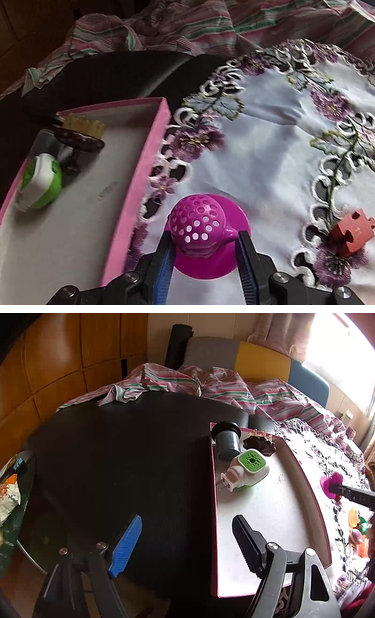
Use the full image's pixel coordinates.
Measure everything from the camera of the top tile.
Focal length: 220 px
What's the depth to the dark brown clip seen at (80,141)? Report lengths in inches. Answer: It's 8 inches away.
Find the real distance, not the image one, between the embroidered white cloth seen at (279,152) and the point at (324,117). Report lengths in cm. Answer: About 9 centimetres.
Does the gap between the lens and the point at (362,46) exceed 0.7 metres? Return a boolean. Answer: False
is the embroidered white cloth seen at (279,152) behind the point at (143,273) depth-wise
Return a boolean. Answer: True
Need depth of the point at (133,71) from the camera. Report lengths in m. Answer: I'd estimate 0.39 metres.
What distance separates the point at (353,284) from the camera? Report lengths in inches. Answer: Estimated at 4 inches.
